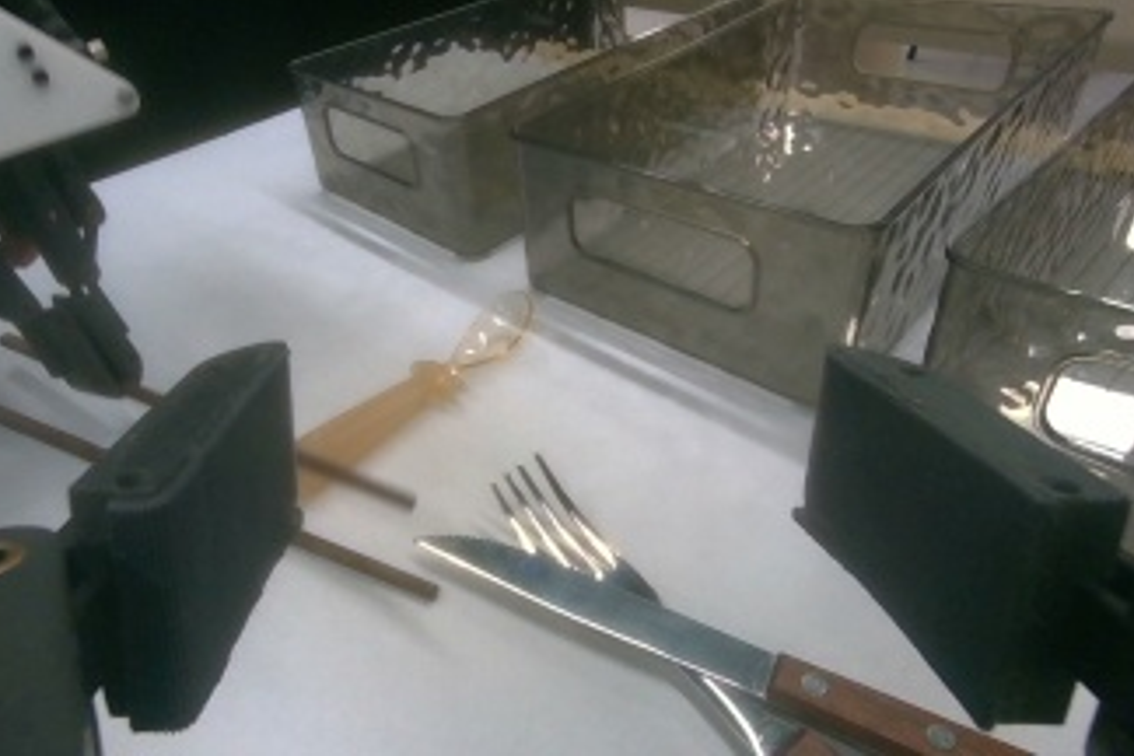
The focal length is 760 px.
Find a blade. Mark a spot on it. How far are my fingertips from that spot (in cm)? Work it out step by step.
Where the fingertips would meet: at (541, 394), depth ≈ 11.2 cm
Blade: at (600, 607), depth ≈ 21.3 cm
Forward = object depth - fingertip depth = 21.3 - 11.2 = 10.1 cm
Right of the fingertips ≈ 2.5 cm
Down from the fingertips ≈ 6.7 cm
Distance = √(forward² + right² + down²) = √(10.1² + 2.5² + 6.7²) = 12.4 cm
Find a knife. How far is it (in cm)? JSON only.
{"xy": [873, 719], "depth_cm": 17.6}
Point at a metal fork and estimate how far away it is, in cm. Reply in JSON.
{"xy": [561, 537], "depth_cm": 24.3}
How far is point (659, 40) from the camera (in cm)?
41.5
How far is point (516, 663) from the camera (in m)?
0.21
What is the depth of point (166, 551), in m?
0.06
